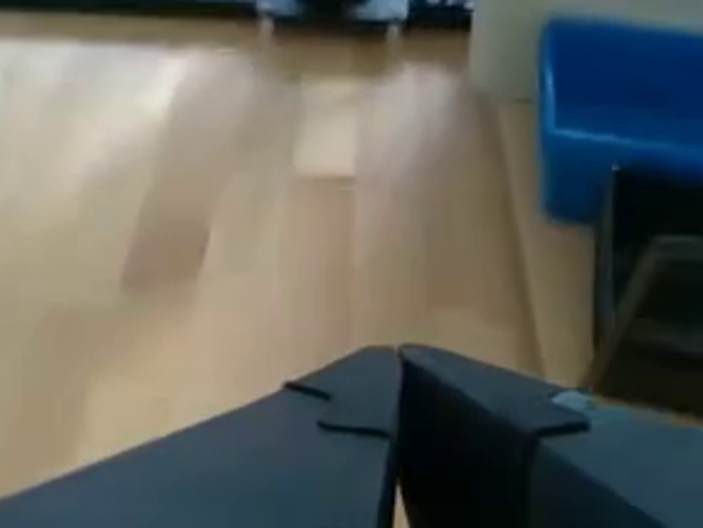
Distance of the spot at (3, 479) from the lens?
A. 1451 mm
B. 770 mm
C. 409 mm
C
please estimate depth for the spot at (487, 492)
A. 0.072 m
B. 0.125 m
A
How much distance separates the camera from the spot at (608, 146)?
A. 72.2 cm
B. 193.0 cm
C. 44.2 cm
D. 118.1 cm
C
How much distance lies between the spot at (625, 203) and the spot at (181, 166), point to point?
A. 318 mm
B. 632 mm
A
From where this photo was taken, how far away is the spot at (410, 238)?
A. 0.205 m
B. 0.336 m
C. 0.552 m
C
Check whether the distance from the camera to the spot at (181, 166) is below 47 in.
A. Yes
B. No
A
